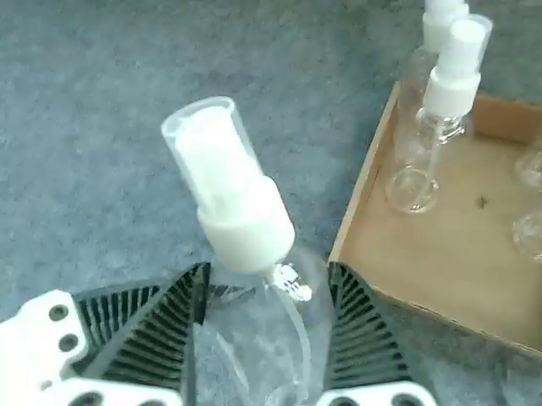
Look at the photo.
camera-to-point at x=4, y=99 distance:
41.8 cm
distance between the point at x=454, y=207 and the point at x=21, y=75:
46.5 cm
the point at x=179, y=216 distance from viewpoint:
31.9 cm
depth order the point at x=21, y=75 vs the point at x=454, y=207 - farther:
the point at x=21, y=75
